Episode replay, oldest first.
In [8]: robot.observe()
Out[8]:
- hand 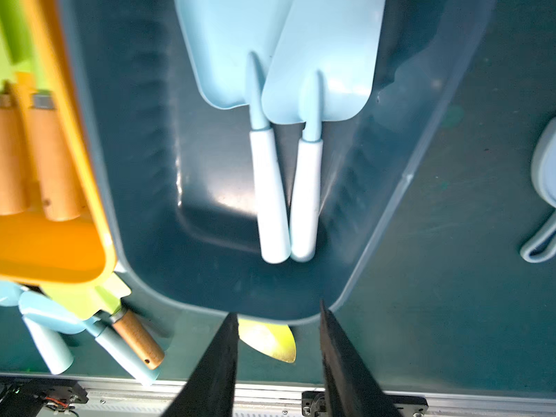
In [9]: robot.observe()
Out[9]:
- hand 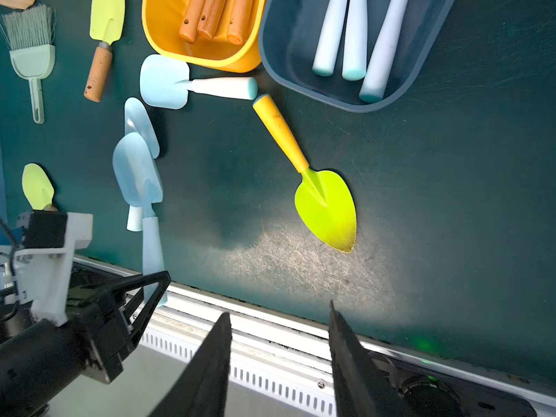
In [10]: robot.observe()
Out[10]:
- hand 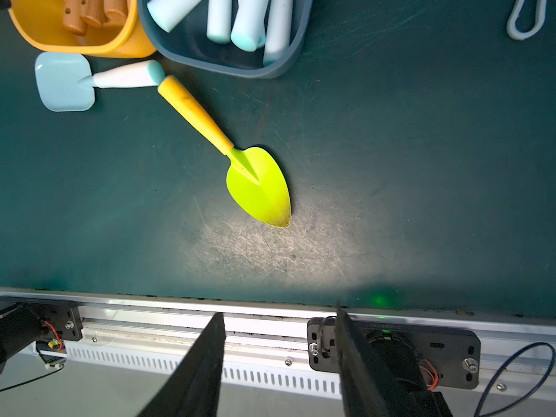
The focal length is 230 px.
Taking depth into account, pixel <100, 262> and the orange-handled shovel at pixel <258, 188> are 30 cm apart.
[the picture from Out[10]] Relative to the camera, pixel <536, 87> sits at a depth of 22 cm.
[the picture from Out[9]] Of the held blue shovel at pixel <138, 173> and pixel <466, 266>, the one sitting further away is the held blue shovel at pixel <138, 173>.
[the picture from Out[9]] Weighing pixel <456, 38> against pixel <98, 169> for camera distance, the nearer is pixel <456, 38>.
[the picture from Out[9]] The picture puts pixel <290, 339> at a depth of 36 cm.
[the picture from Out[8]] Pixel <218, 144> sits 18 cm from the camera.
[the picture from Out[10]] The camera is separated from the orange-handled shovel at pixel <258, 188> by 29 cm.
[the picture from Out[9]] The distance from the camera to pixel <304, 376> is 36 cm.
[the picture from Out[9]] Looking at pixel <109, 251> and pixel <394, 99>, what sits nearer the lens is pixel <394, 99>.
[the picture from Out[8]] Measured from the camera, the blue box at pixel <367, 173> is 16 cm away.
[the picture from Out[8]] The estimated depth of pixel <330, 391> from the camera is 8 cm.
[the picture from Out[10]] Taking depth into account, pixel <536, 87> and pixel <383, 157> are 14 cm apart.
